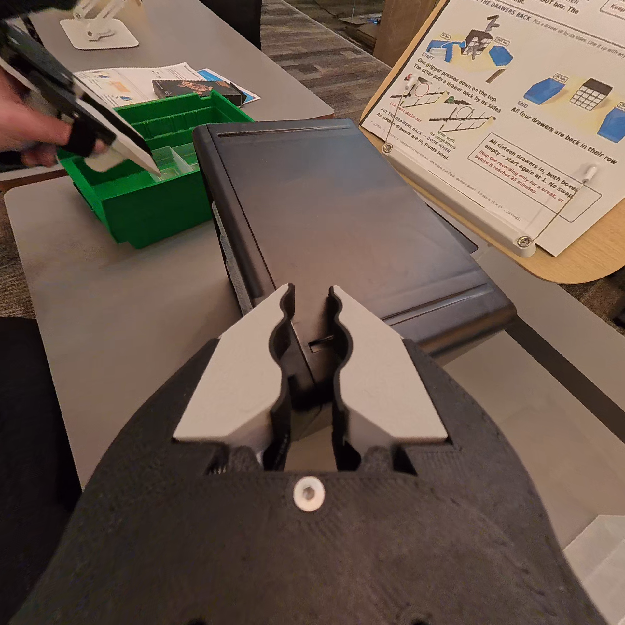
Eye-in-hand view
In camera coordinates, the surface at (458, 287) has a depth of 17.1 cm.
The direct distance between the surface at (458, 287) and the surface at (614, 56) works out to 30.4 cm.
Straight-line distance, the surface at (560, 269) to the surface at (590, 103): 16.1 cm.
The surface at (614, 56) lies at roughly 24.7 cm from the camera.
